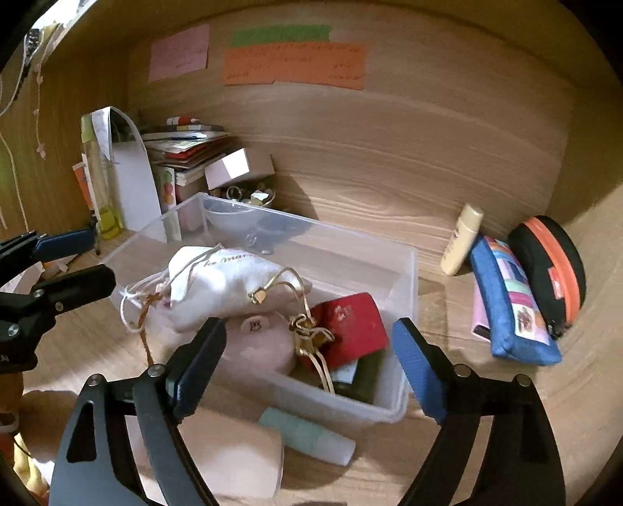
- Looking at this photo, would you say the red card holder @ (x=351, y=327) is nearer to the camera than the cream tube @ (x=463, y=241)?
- Yes.
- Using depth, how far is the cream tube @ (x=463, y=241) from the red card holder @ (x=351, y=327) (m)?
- 0.206 m.
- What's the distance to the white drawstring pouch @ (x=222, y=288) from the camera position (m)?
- 0.141 m.
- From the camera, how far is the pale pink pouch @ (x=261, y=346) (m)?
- 0.158 m.
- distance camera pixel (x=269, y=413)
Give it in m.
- 0.150 m.
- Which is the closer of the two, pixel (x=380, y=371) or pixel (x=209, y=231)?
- Pixel (x=380, y=371).
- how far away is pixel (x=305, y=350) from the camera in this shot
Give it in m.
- 0.157 m.
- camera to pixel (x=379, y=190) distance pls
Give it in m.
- 0.317 m.
